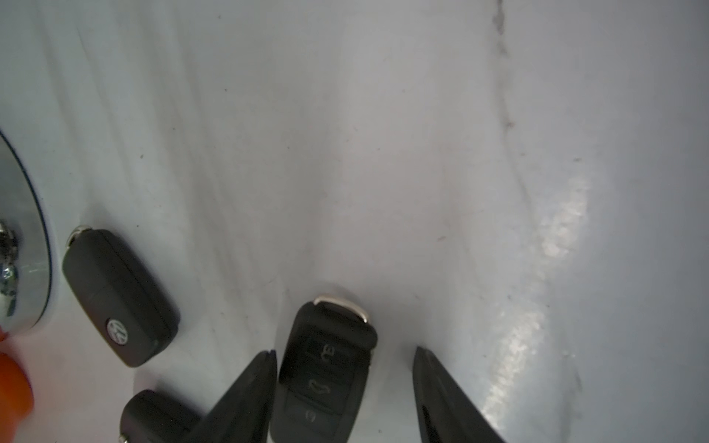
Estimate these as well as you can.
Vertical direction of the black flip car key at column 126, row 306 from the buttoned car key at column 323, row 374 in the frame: up
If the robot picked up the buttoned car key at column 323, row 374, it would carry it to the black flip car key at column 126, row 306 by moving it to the left in the frame.
